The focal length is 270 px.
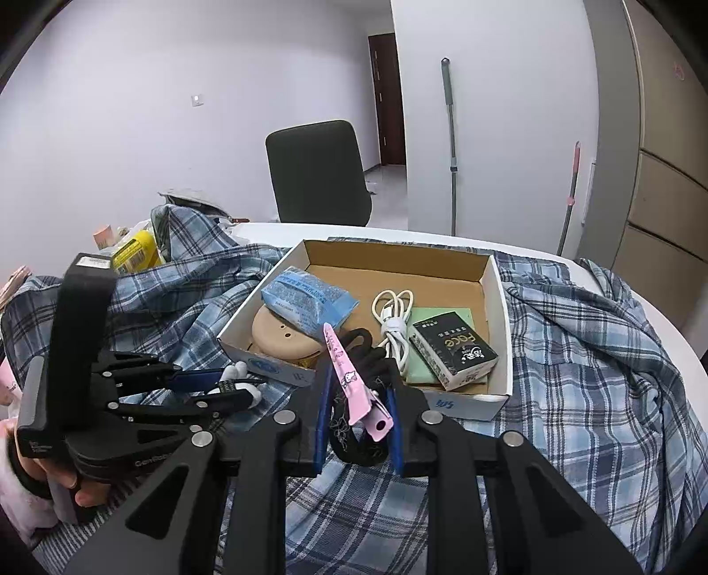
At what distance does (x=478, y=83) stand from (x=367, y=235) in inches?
41.84

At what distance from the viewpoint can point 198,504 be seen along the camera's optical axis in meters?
0.04

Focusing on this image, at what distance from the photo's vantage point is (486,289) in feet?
0.90

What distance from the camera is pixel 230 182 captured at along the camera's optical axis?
174.2cm

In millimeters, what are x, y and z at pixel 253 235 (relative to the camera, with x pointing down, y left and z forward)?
(-116, 191, 497)

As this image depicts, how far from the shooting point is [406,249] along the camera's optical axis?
311mm

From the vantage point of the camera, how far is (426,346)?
8.18 inches

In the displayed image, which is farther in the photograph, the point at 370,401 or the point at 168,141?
the point at 168,141

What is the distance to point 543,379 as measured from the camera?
0.637 ft

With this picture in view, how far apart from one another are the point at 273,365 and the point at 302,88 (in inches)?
109.28

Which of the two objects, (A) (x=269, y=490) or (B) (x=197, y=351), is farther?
(B) (x=197, y=351)

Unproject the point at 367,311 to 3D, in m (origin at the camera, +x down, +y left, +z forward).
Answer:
(0.017, -0.016, 0.288)

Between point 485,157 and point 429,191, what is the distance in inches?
13.79

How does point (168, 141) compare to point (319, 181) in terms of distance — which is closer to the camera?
point (319, 181)

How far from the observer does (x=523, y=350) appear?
0.22m

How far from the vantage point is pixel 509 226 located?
1171 mm

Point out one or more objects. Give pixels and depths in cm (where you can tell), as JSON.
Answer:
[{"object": "coiled white cable", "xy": [393, 326]}, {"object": "dark chair", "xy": [319, 173], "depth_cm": 98.6}, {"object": "black carton", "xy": [457, 349], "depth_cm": 19.5}, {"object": "pink hair clip", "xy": [349, 381], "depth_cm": 10.1}]

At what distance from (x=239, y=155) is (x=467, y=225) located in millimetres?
1659
